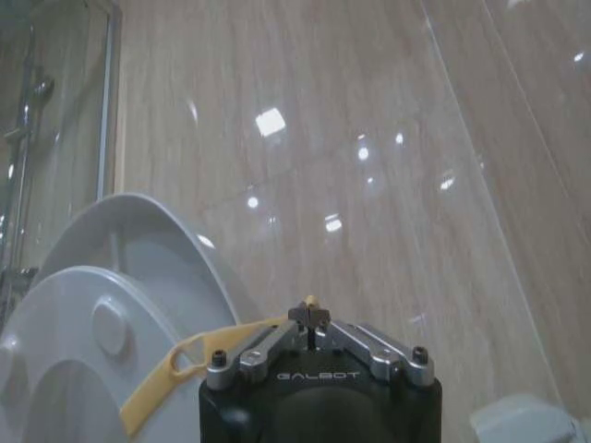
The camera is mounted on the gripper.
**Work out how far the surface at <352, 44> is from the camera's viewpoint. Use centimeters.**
~81.6 cm

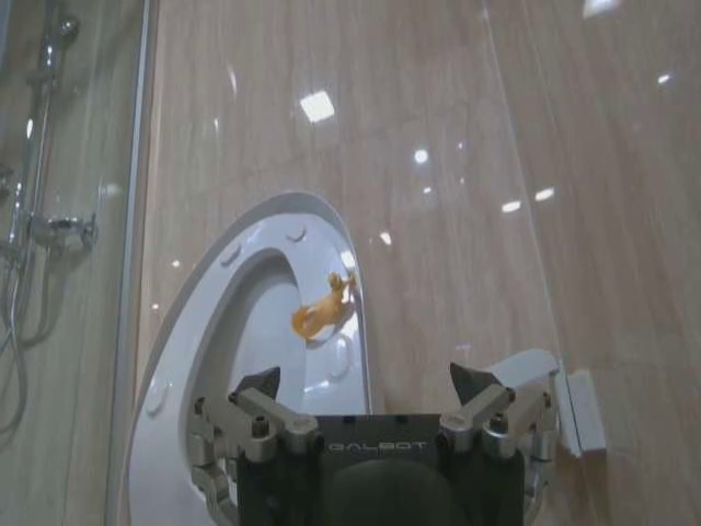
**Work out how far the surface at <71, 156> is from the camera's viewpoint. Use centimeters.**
~125.7 cm

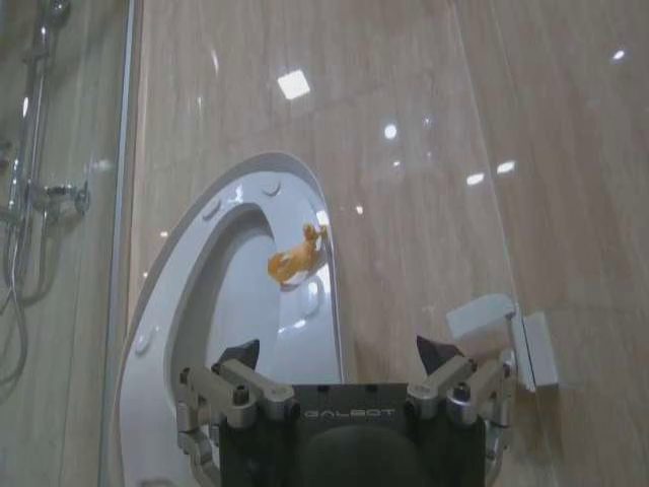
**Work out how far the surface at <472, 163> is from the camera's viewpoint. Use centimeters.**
~68.4 cm

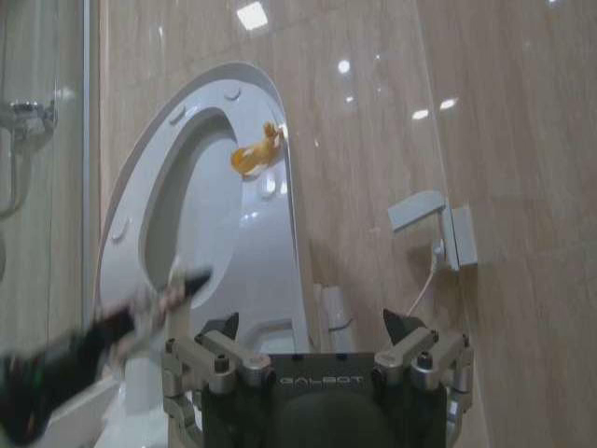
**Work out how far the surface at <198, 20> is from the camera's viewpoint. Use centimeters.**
~100.5 cm

